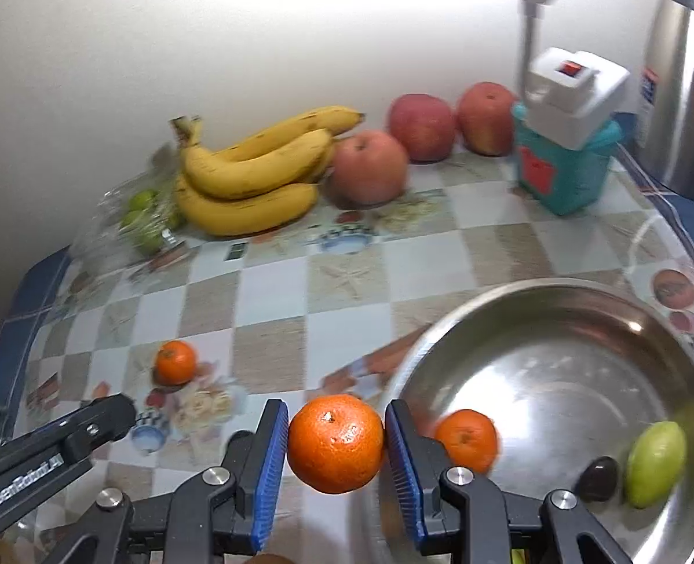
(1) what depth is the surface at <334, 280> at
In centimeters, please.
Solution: 29.2
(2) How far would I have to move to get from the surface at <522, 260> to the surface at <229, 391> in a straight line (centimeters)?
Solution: 25.3
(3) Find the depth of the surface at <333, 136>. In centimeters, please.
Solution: 35.8
